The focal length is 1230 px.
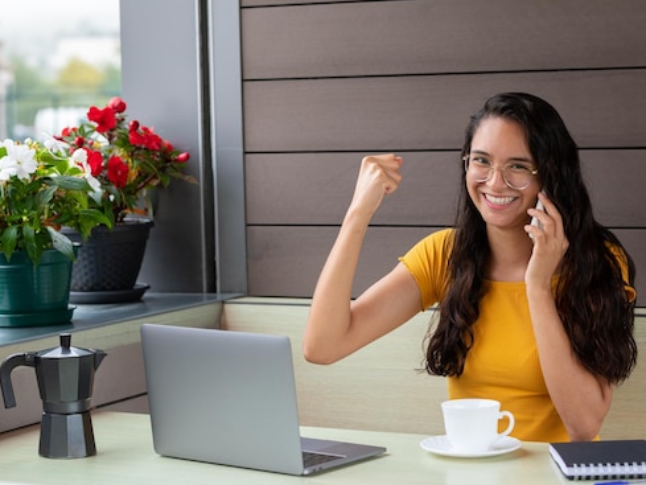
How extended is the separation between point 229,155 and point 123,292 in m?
0.47

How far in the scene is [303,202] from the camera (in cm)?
316

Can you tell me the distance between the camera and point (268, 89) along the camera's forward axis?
3185 mm

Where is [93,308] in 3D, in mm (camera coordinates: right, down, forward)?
(-556, 160, 2977)

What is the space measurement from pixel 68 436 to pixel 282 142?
4.36 feet

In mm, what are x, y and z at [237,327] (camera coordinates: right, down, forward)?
(-220, 216, 3140)

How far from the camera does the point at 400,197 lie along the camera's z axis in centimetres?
306

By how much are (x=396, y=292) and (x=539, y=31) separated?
30.9 inches

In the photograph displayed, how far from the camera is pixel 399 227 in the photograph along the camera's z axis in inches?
121

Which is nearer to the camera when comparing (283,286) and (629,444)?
(629,444)

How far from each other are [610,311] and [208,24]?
57.6 inches

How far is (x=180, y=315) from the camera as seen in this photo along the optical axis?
2962mm

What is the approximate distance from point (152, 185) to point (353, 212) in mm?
931

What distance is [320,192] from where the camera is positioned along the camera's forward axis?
3142 mm

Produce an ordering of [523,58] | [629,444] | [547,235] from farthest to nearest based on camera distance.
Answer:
[523,58], [547,235], [629,444]

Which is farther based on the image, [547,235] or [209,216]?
[209,216]

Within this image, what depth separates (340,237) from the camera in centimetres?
243

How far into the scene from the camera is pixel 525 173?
236 centimetres

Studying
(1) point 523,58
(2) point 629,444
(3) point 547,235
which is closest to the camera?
(2) point 629,444

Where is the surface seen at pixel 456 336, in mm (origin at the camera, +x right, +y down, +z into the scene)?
(258, 182, 2372)

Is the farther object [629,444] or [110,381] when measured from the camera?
[110,381]

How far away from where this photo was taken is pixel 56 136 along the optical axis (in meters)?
3.02

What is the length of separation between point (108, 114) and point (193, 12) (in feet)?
1.27
